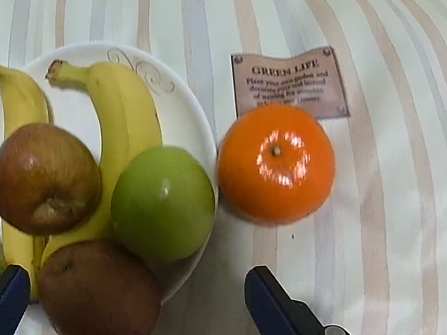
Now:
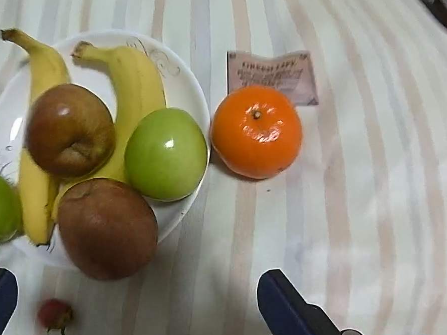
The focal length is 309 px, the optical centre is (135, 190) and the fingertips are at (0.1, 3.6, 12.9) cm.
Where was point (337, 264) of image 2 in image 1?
[372, 320]
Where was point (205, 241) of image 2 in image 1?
[218, 300]
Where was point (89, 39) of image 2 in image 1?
[65, 56]
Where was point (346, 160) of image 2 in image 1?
[386, 191]
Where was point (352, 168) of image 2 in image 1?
[393, 201]
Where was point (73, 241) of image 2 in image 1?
[59, 317]
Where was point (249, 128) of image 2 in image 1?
[265, 164]
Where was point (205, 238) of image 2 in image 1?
[217, 296]
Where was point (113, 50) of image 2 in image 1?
[91, 69]
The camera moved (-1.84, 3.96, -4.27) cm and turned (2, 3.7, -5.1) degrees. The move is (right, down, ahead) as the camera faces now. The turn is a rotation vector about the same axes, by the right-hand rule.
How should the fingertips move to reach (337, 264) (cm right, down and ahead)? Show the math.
In image 1: (372, 320)
Lens distortion: too large to triangulate
Depth by eye ~ 17.5 cm
Right of the camera ~ 13.8 cm
Down from the camera ~ 5.1 cm
Offset = (right, down, depth) - fingertips = (13.8, 5.1, 17.5) - (0.1, 3.6, 12.9) = (13.7, 1.5, 4.6) cm
Would the fingertips close on that exact spot? no
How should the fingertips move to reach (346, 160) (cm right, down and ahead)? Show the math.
In image 1: (386, 191)
Lens distortion: too large to triangulate
Depth by eye ~ 18.9 cm
Right of the camera ~ 15.5 cm
Down from the camera ~ -2.2 cm
Offset = (right, down, depth) - fingertips = (15.5, -2.2, 18.9) - (0.1, 3.6, 12.9) = (15.4, -5.8, 6.0) cm
Would the fingertips close on that exact spot? no
